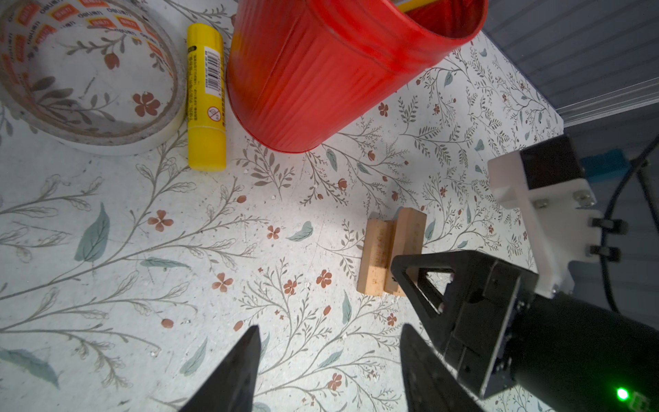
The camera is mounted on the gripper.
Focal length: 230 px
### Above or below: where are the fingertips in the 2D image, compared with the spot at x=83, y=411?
Above.

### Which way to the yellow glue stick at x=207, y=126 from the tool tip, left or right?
Left.

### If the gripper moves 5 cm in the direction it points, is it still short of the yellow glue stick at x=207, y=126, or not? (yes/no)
Yes.

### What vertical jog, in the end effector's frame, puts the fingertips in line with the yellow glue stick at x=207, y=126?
Up: 6.1 cm.

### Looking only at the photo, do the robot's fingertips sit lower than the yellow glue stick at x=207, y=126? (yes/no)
Yes.

